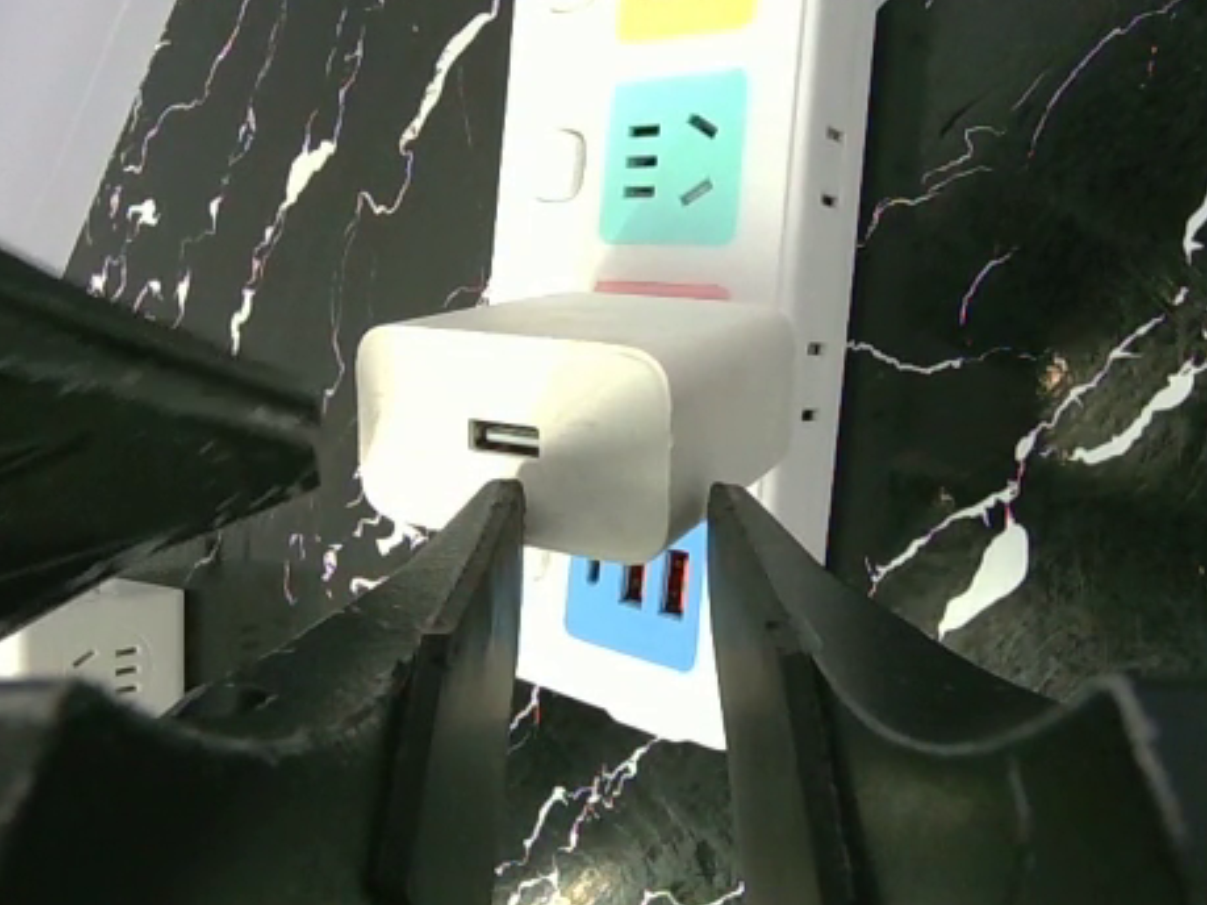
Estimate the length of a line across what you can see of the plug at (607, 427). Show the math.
Physical size ≈ 7.0 cm
Opposite edges: (358, 414), (786, 438)
Size in pixels = √((786 − 358)² + (438 − 414)²) = 429 px
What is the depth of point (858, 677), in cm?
7.8
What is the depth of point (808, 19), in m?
0.190
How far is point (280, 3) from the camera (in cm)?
34.2
